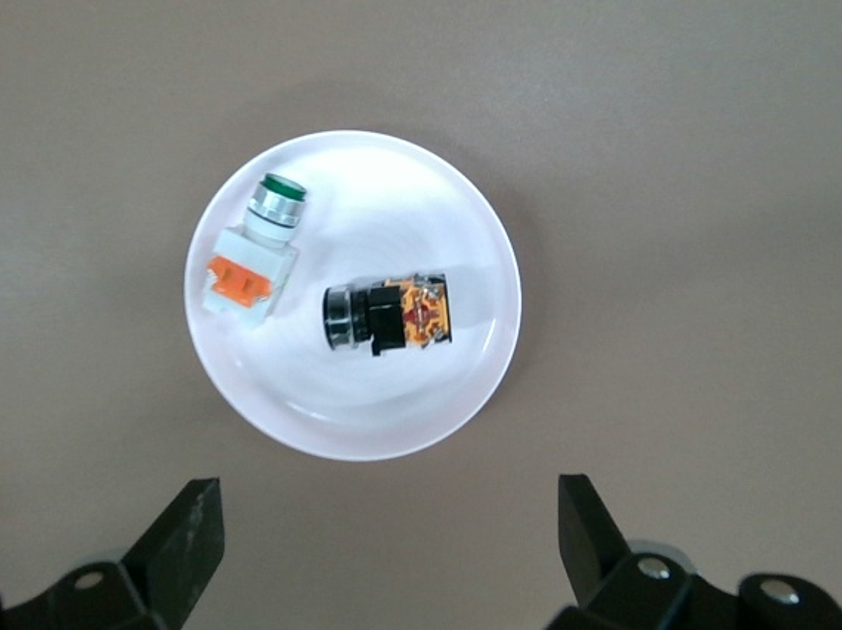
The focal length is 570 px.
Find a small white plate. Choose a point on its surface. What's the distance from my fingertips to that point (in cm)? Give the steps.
Where the fingertips would meet: pixel (389, 486), depth ~ 16.4 cm
Small white plate: pixel (389, 213), depth ~ 31.8 cm
Ahead = object depth - fingertip depth = 31.8 - 16.4 = 15.4 cm
Right of the fingertips ~ -1.0 cm
Down from the fingertips ~ -9.6 cm
Total distance = sqrt(ahead**2 + right**2 + down**2) = sqrt(15.4**2 + (-1.0)**2 + (-9.6)**2) = 18.2 cm
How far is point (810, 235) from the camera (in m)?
0.310
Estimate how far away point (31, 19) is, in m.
0.310
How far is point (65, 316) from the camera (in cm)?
34.3
